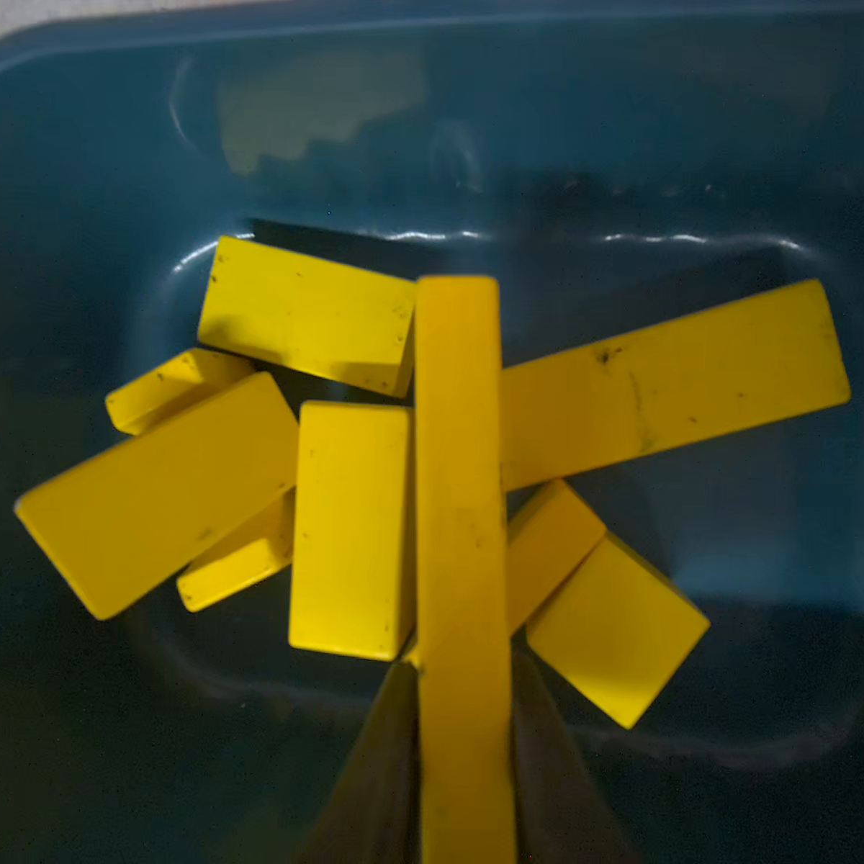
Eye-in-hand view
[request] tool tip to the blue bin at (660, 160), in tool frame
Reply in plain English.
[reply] The fingertips will meet the blue bin after a gripper-frame move of 1.8 inches to the right, 3.5 inches up and 2.5 inches forward.
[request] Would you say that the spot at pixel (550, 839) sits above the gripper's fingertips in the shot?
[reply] No.
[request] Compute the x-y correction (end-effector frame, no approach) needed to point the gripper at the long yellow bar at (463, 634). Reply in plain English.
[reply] The sideways and vertical offset from the gripper's axis to the long yellow bar at (463, 634) is 0.0 inches to the right and 1.0 inches up.
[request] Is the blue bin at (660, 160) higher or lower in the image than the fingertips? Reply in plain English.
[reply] In the image, the blue bin at (660, 160) appears higher than the fingertips.
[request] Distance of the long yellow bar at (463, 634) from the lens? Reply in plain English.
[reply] From the look of it, the long yellow bar at (463, 634) is 3.1 inches from the camera.
